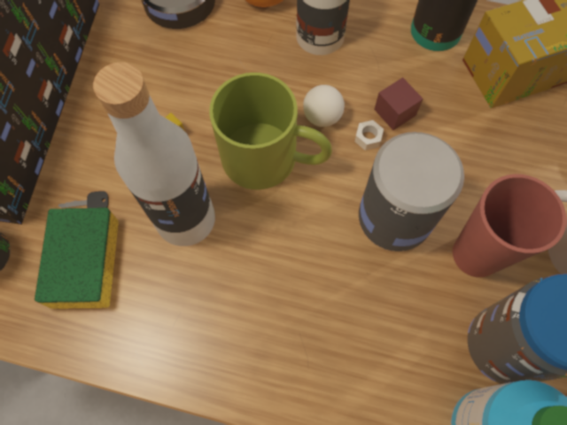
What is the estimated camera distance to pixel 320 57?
0.614 m

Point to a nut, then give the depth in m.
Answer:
[371, 128], 0.571 m

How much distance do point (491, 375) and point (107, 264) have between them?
35.9cm

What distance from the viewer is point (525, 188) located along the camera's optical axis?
44.4 cm

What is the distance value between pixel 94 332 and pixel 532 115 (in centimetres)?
50.1

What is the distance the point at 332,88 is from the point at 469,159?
0.162 metres

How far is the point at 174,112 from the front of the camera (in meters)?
0.589

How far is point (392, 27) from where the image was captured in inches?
24.73

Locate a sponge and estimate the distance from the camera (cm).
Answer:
[77, 258], 49.4 cm

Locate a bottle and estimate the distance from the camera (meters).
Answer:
[155, 158], 0.383 meters

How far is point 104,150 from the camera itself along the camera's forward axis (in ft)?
1.878

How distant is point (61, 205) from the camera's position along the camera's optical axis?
0.546 metres

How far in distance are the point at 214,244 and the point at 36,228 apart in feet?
0.589

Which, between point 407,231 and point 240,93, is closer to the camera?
point 407,231

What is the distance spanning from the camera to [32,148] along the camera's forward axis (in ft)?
1.773

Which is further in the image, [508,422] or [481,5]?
[481,5]

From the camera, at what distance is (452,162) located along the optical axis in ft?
1.449

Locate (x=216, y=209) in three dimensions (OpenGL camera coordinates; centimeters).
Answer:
(-6.8, 0.3, -54.7)

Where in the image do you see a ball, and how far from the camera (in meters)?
(323,105), 0.544 meters

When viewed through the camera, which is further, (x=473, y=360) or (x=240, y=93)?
(x=240, y=93)

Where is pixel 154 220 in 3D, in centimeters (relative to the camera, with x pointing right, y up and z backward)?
(-11.3, -0.7, -47.6)
